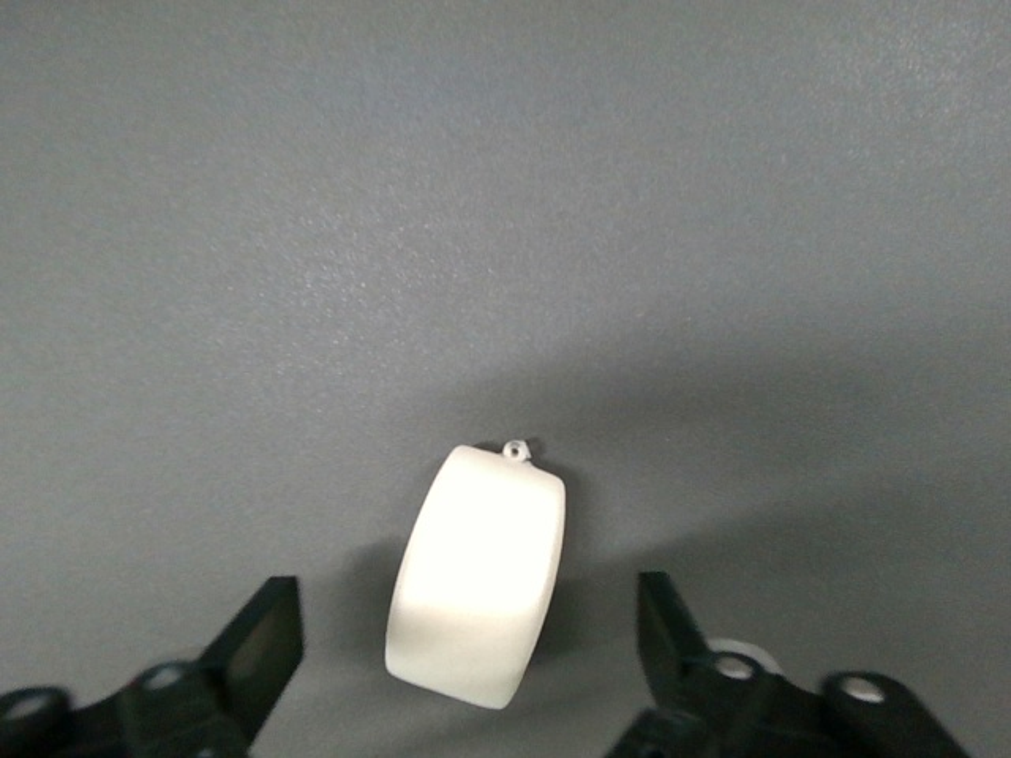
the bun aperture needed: 4 centimeters
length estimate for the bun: 7 centimeters
